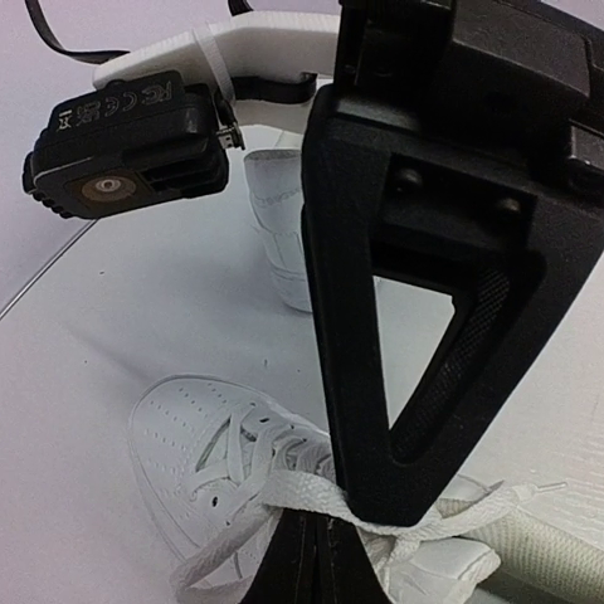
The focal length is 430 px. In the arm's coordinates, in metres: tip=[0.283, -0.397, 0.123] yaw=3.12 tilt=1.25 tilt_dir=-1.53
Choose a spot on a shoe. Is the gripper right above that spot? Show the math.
Shoe: pixel (223, 458)
Spot straight below the gripper: (321, 510)
Gap right in the picture ≈ -0.048 m
Gap up in the picture ≈ 0.036 m
Picture right, in the arm's axes = (cos(yaw), sin(yaw)) = (cos(3.12), sin(3.12)) = (-1.000, 0.022)
Picture up, in the arm's axes = (-sin(yaw), cos(yaw)) = (-0.022, -1.000)
Move = gap right × picture right + gap up × picture up = -0.048 × (-1.000, 0.022) + 0.036 × (-0.022, -1.000) = (0.047, -0.037) m
Goal = tip + move = (0.283, -0.397) + (0.047, -0.037) = (0.330, -0.434) m
Distance to move = √(0.047² + (-0.037)²) = 0.060 m
Lined up (within 0.02 m)? 0.060 ≥ 0.02, so no
